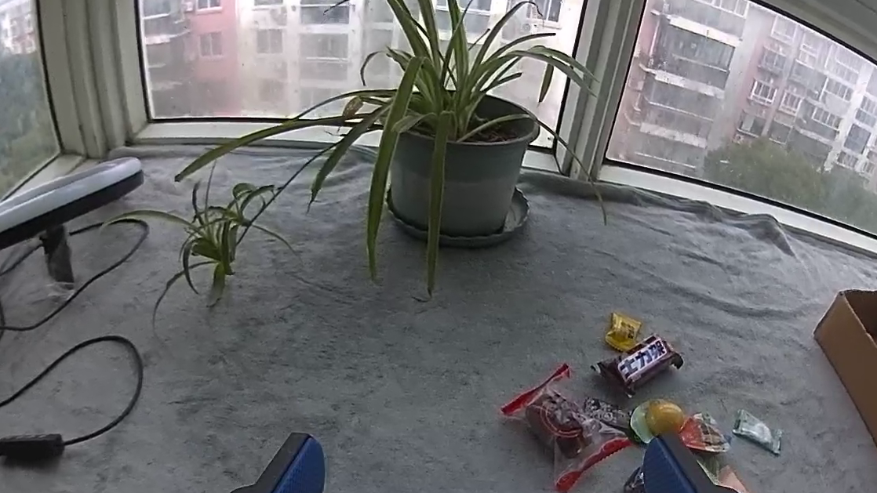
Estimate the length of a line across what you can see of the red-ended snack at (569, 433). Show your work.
Actual size ≈ 6.6 cm
Edges: (535, 386), (593, 465)
Apparent size = sqrt((593 - 535)^2 + (465 - 386)^2) = 98 px
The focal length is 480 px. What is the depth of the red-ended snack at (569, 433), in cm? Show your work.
Distance = focal length * actual size / apparent size = 480 * 6.6 / 98 = 32.3 cm
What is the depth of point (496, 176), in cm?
42.8
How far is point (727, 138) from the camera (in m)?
0.592
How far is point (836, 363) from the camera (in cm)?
41.2
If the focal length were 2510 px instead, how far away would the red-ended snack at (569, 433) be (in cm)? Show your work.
Distance = focal length * actual size / apparent size = 2510 * 6.6 / 98 = 169.0 cm
